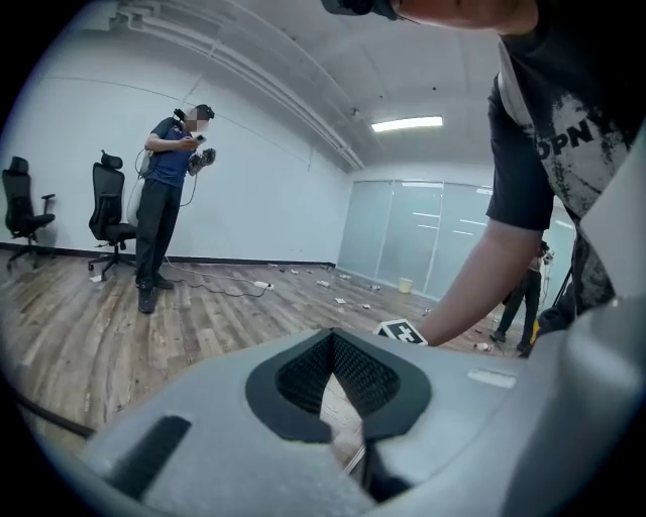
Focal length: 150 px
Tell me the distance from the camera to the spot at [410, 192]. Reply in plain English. Looks like 2.88 meters.
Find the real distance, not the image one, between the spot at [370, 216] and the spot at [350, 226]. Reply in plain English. Roughly 0.56 meters.
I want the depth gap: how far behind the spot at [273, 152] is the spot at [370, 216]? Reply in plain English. Looks like 1.17 meters.
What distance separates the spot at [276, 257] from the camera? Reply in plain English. About 2.76 meters.
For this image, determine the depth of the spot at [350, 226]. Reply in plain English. About 3.74 meters.
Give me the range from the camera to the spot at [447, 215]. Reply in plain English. That's 2.42 meters.
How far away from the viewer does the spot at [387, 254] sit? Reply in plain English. Estimated at 3.14 meters.
